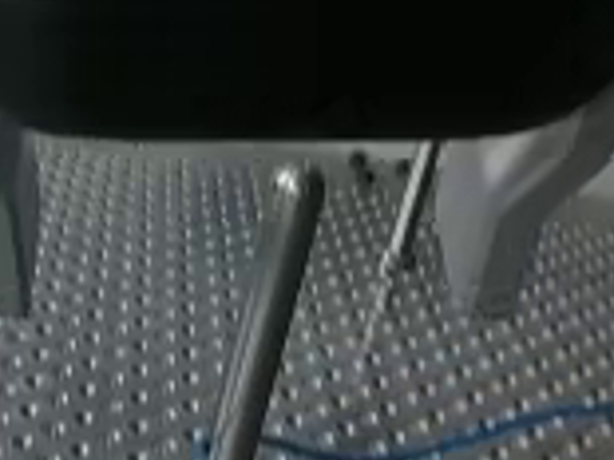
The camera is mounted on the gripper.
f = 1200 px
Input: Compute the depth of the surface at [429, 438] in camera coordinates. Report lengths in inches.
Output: 19 in.
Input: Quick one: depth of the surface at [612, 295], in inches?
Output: 26 in.
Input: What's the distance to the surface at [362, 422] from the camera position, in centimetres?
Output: 47 cm.
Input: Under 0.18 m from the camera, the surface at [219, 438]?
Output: No.
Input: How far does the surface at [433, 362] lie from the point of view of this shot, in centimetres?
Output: 53 cm.
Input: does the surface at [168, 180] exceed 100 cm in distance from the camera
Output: No.
